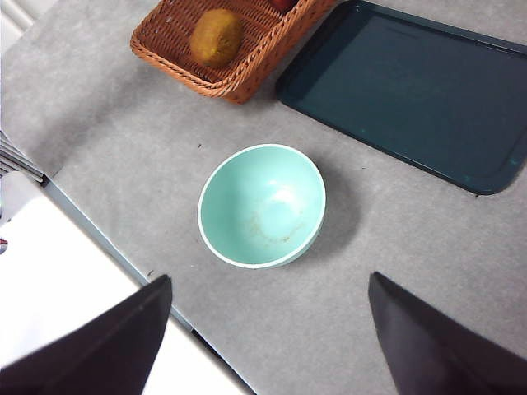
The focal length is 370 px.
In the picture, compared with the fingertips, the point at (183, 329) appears lower.
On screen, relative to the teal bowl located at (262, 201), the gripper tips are lower.
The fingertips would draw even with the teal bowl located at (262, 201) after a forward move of 25.9 centimetres.
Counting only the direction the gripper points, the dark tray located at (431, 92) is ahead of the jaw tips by 29.0 centimetres.
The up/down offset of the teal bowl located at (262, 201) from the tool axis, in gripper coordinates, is 7.4 centimetres down.
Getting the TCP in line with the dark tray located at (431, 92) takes 16.5 centimetres right and 3.3 centimetres up.
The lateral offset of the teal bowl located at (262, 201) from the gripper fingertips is 0.9 centimetres left.
